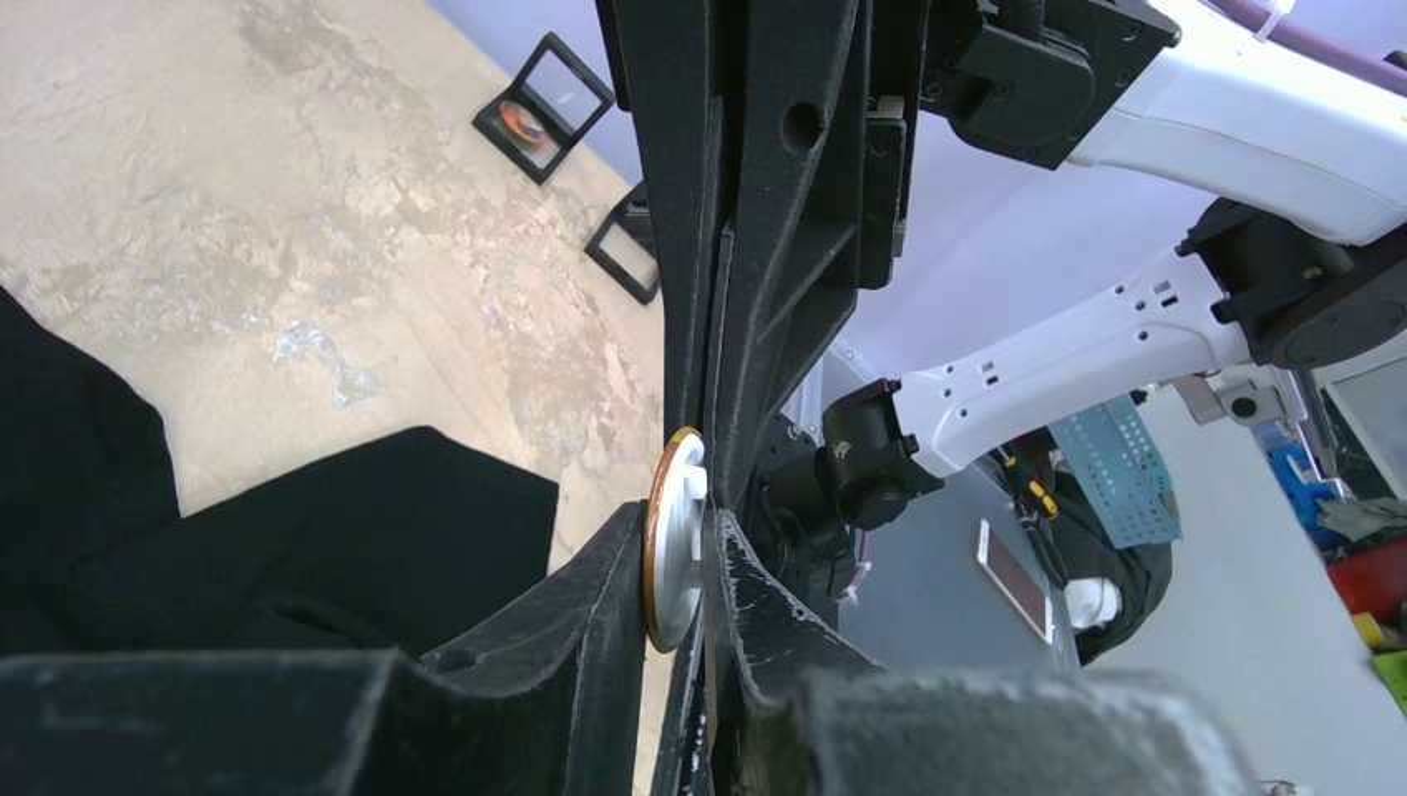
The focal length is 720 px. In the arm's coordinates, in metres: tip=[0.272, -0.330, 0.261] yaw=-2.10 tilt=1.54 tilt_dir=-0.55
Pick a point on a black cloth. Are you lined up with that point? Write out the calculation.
Black cloth: pixel (369, 554)
Spot straight below the gripper: (301, 749)
Error right in the image ≈ 0.000 m
Error up in the image ≈ 0.087 m
Image right, in the arm's axes = (cos(yaw), sin(yaw)) = (cos(-2.10), sin(-2.10)) = (-0.505, -0.863)
Image up, in the arm's axes = (-sin(yaw), cos(yaw)) = (0.863, -0.505)
Move = error right × image right + error up × image up = 0.000 × (-0.505, -0.863) + 0.087 × (0.863, -0.505) = (0.075, -0.044) m
Target = tip + move = (0.272, -0.330) + (0.075, -0.044) = (0.347, -0.374) m
Distance to move = √(0.075² + (-0.044)²) = 0.087 m
Lined up (within 0.02 m)? 0.087 ≥ 0.02, so no
